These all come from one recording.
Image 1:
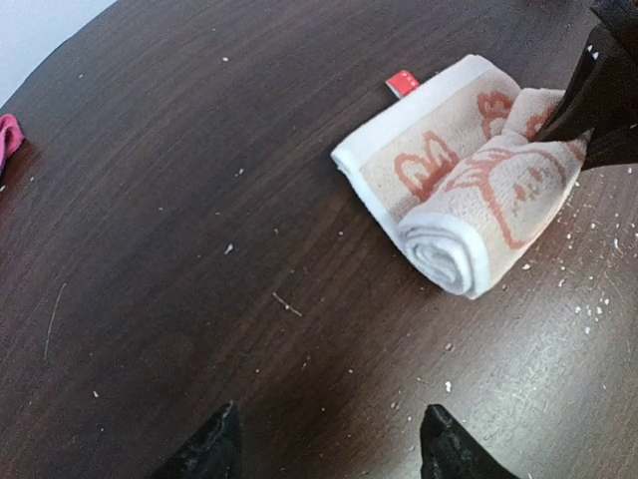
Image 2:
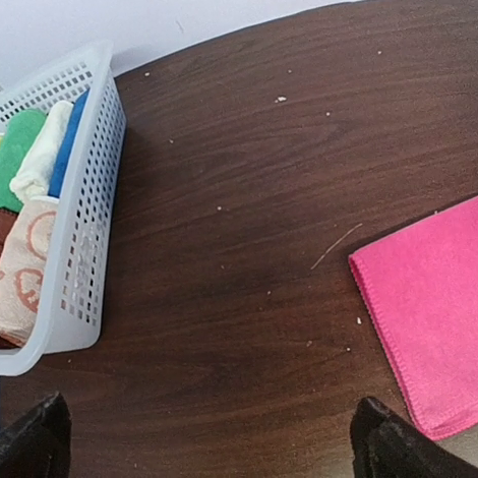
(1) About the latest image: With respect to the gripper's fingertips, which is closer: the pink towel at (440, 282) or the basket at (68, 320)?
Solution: basket
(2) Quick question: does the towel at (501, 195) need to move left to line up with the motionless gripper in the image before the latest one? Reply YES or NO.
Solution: YES.
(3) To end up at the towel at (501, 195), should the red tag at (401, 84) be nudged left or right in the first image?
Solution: right
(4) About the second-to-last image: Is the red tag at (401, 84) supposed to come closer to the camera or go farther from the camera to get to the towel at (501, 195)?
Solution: closer
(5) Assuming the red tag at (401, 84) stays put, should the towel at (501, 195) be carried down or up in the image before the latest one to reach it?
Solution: up
